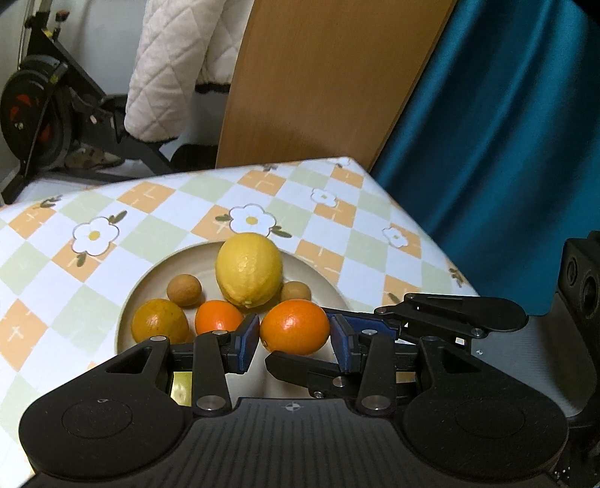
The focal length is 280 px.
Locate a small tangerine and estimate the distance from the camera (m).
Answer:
[218,317], 0.185 m

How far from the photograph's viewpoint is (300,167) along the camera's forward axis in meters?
0.440

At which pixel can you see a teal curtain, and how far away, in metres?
(506, 131), 0.334 metres

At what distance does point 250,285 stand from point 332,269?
12.4cm

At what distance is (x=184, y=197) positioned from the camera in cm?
31.6

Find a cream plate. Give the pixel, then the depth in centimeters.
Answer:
(312, 277), 26.1 centimeters

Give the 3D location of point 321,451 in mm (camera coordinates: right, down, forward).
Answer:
(5, 38, 44)

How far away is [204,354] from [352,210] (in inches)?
13.42

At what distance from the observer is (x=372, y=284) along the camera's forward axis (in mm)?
309

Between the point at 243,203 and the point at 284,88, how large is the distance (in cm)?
24.7

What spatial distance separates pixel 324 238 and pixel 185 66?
1.593 feet

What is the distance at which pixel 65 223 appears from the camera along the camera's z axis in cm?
23.5

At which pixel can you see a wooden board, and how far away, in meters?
(319, 75), 0.408 meters

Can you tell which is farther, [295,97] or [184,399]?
[295,97]

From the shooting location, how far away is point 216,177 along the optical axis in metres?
0.358

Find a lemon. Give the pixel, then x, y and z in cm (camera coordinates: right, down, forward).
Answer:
(248,268), at (-3.4, 1.2, 21.0)

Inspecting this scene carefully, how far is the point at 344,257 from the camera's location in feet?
1.062

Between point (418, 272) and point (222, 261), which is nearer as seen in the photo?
point (222, 261)

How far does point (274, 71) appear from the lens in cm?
40.2

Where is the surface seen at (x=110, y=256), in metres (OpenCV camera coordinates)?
(-0.179, 0.003, 0.233)

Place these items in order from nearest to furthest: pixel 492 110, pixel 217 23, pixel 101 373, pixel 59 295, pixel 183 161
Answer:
1. pixel 101 373
2. pixel 59 295
3. pixel 492 110
4. pixel 217 23
5. pixel 183 161

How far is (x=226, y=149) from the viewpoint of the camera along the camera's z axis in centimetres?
52.1

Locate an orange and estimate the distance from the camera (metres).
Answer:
(294, 327), 0.145 metres
